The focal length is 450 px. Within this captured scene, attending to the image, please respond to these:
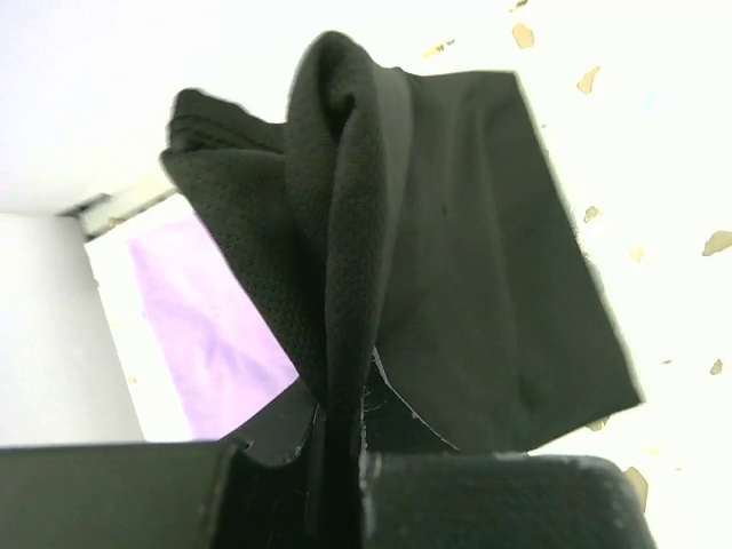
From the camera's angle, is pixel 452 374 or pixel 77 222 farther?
pixel 77 222

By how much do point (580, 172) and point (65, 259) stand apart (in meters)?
0.428

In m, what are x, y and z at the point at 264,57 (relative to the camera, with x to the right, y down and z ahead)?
(-0.070, -0.142, 0.286)

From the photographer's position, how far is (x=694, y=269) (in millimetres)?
237

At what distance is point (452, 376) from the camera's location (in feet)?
0.727

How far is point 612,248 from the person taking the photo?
25.0cm

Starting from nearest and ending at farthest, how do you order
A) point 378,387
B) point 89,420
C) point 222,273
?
point 378,387, point 222,273, point 89,420

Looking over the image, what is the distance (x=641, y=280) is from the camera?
0.806 feet

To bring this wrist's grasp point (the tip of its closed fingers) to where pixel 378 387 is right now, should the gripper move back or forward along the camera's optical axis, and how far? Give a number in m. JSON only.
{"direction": "back", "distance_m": 0.044}

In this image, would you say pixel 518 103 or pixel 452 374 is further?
pixel 518 103

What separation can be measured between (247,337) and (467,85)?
221 millimetres

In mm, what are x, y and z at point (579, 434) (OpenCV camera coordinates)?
(121, 92, 261)

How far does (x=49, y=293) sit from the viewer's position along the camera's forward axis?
38.0 cm

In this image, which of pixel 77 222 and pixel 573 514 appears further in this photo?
pixel 77 222

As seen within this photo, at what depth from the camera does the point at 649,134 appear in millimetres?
241

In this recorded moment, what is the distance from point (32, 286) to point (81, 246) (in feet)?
0.196

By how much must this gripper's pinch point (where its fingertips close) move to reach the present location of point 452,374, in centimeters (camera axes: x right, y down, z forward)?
(4.8, 2.4, 7.4)

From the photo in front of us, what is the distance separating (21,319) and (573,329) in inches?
16.08

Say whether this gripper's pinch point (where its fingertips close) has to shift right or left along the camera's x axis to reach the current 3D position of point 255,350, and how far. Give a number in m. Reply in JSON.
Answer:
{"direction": "left", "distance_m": 0.076}

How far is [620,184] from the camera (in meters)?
0.247

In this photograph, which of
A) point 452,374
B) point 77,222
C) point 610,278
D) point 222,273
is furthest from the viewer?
point 77,222

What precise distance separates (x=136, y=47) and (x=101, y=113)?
68 mm

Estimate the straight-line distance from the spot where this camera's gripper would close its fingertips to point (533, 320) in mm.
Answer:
140

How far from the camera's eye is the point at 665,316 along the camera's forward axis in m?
0.243

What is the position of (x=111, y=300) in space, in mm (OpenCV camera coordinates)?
(-225, 19, 380)

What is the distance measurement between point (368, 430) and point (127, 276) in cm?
36.0

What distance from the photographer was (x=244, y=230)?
95 mm
